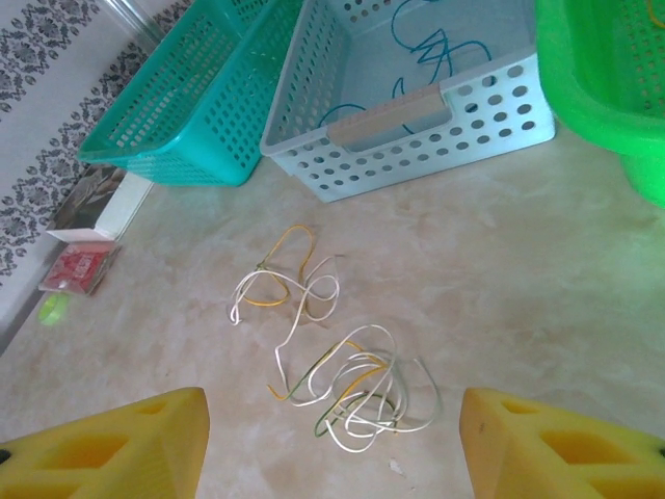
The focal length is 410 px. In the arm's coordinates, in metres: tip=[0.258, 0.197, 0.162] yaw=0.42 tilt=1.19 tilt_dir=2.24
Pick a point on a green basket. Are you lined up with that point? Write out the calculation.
Green basket: pixel (583, 90)
Spot straight below the gripper: (498, 492)
Error right in the image ≈ 0.094 m
Error up in the image ≈ 0.132 m
Image right, in the arm's axes = (cos(yaw), sin(yaw)) = (cos(0.42), sin(0.42)) = (0.913, 0.408)
Image up, in the arm's axes = (-sin(yaw), cos(yaw)) = (-0.408, 0.913)
Move = error right × image right + error up × image up = 0.094 × (0.913, 0.408) + 0.132 × (-0.408, 0.913) = (0.032, 0.159) m
Goal = tip + move = (0.258, 0.197) + (0.032, 0.159) = (0.290, 0.356) m
Length of the move = √(0.032² + 0.159²) = 0.162 m
Lined up (within 0.02 m)? 0.162 ≥ 0.02, so no
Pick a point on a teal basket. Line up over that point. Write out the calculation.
Teal basket: pixel (185, 124)
Spot straight below the gripper: (498, 492)
Error right in the image ≈ -0.175 m
Error up in the image ≈ 0.290 m
Image right, in the arm's axes = (cos(yaw), sin(yaw)) = (cos(0.42), sin(0.42)) = (0.913, 0.408)
Image up, in the arm's axes = (-sin(yaw), cos(yaw)) = (-0.408, 0.913)
Move = error right × image right + error up × image up = -0.175 × (0.913, 0.408) + 0.290 × (-0.408, 0.913) = (-0.278, 0.193) m
Goal = tip + move = (0.258, 0.197) + (-0.278, 0.193) = (-0.020, 0.390) m
Length of the move = √((-0.278)² + 0.193²) = 0.338 m
Already lined up (within 0.02 m)? 0.338 ≥ 0.02, so no
